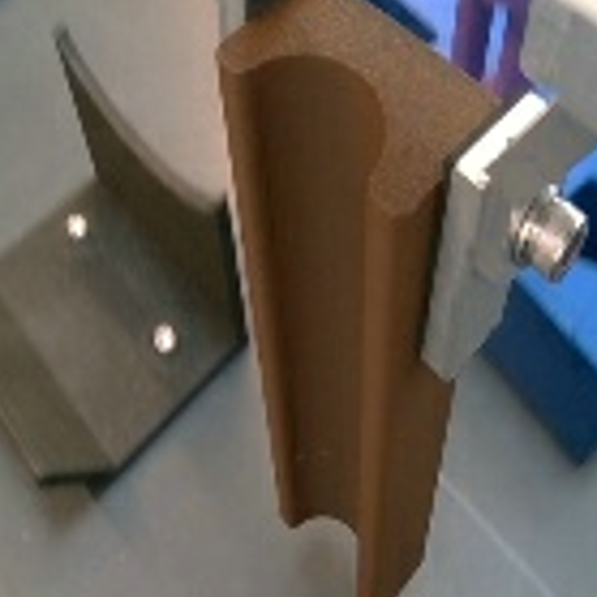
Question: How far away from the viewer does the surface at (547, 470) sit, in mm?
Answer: ~287 millimeters

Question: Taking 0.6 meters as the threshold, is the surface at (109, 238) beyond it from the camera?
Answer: nope

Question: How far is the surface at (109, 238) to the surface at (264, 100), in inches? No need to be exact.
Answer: ~9 inches

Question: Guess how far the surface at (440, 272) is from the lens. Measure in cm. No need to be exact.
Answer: ~12 centimeters

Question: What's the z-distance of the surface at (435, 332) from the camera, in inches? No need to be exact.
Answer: ~5 inches

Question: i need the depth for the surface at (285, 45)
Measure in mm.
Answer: ~129 millimeters

